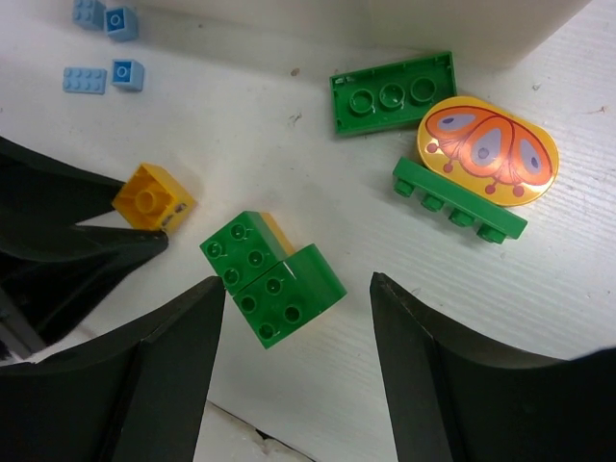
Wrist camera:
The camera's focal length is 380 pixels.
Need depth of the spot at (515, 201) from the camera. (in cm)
Roughly 16.7 centimetres from the viewpoint.
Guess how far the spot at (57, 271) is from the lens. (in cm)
Roughly 16.6 centimetres from the viewpoint.
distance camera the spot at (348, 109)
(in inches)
The spot at (348, 109) sits about 8.1 inches away.
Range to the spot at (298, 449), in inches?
The depth is 8.8 inches.
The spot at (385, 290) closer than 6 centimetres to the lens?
No.
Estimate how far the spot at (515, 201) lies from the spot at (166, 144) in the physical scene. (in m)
Approximately 0.201 metres.
